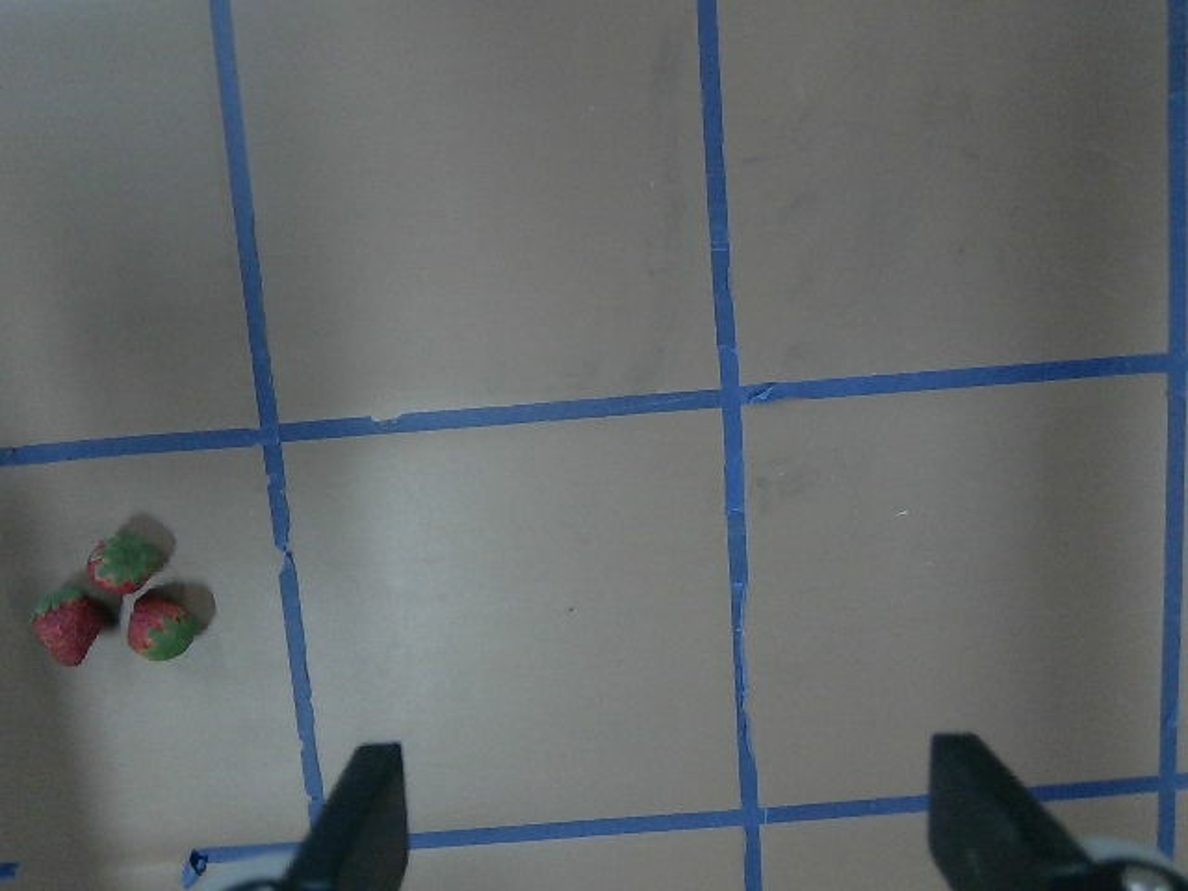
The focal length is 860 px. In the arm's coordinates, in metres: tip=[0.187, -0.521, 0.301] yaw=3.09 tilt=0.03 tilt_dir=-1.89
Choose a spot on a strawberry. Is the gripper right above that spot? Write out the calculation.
Strawberry: pixel (67, 617)
Spot straight below the gripper: (620, 515)
Offset right in the picture: about -0.287 m
Offset up in the picture: about -0.043 m
Picture right, in the arm's axes = (cos(yaw), sin(yaw)) = (cos(3.09), sin(3.09)) = (-0.999, 0.052)
Picture up, in the arm's axes = (-sin(yaw), cos(yaw)) = (-0.052, -0.999)
Move = offset right * picture right + offset up * picture up = -0.287 * (-0.999, 0.052) + (-0.043) * (-0.052, -0.999) = (0.289, 0.028) m
Target = tip + move = (0.187, -0.521) + (0.289, 0.028) = (0.476, -0.493) m
Length of the move = sqrt(0.289^2 + 0.028^2) = 0.290 m
Lined up (within 0.02 m)? 0.290 >= 0.02, so no
